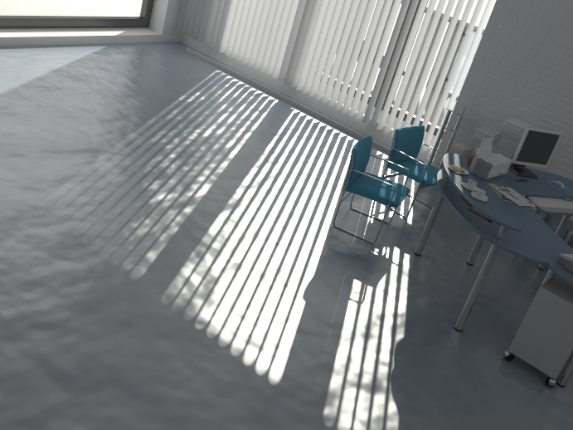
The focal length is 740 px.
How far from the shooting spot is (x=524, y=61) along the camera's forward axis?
23.9 feet

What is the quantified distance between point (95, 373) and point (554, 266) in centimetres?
295

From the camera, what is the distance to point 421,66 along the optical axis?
8121mm

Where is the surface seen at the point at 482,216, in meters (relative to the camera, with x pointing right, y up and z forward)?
(1.39, -0.01, 5.25)

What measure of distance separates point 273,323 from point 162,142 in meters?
2.77

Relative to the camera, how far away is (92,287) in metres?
4.53

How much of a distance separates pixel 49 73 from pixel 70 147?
6.01 ft

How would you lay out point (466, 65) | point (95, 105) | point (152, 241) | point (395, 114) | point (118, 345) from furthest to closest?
point (395, 114) → point (466, 65) → point (95, 105) → point (152, 241) → point (118, 345)

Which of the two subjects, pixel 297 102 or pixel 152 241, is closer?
pixel 152 241

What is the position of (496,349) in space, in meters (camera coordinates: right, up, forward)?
(1.47, -0.95, 5.19)

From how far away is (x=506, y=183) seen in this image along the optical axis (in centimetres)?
608

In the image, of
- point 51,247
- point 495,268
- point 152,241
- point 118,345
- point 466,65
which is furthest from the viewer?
point 466,65

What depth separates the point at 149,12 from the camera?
32.3 ft

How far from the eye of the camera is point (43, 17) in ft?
28.3

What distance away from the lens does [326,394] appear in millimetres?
4228

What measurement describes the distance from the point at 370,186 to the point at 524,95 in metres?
2.23

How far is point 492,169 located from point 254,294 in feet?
7.61

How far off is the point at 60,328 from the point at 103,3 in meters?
6.23

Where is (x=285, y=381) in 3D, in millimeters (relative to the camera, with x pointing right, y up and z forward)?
(-5, -959, 4233)

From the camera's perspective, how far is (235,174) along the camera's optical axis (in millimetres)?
6665

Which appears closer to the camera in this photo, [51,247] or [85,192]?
[51,247]

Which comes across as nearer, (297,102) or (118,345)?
(118,345)

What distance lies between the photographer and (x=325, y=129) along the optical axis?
852 cm
